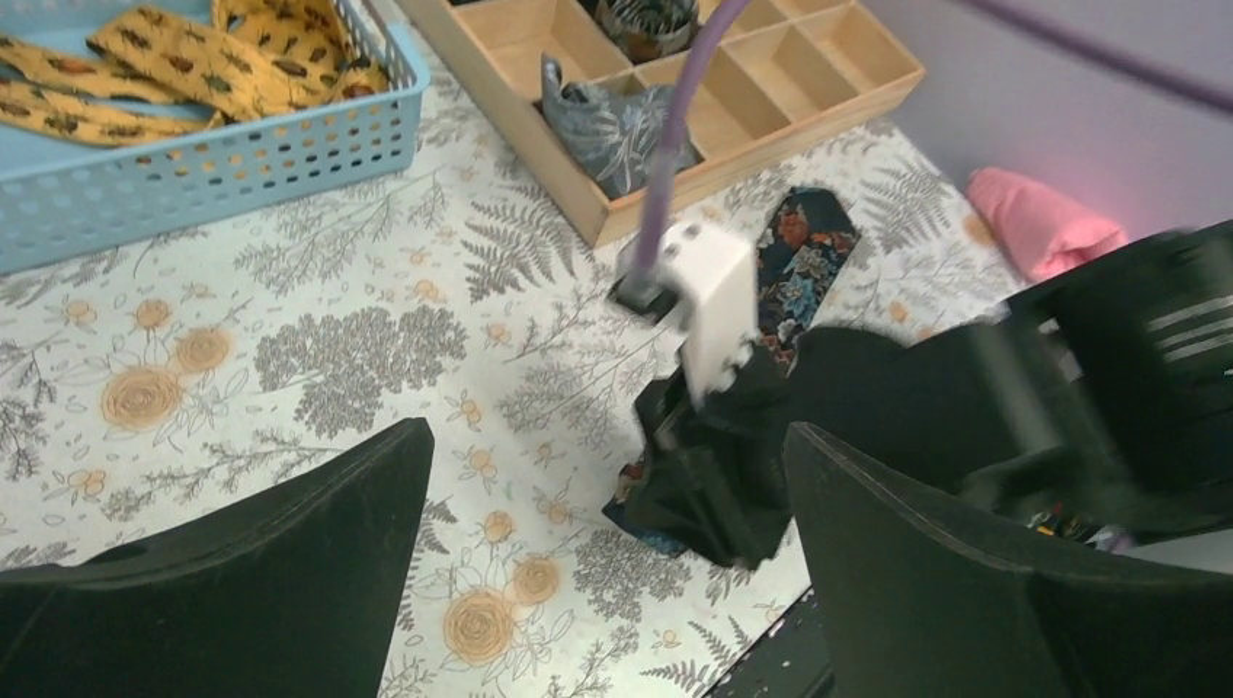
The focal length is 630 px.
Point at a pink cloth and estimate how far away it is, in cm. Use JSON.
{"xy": [1054, 233], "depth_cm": 59.0}
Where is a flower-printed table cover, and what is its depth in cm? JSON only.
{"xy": [220, 348], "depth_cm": 38.5}
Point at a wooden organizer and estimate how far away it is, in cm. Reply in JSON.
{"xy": [810, 71], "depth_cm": 64.3}
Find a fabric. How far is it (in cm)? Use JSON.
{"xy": [810, 239], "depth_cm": 56.1}
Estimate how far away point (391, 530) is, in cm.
12.3
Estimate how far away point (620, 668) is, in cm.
37.0
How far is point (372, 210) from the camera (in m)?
0.459
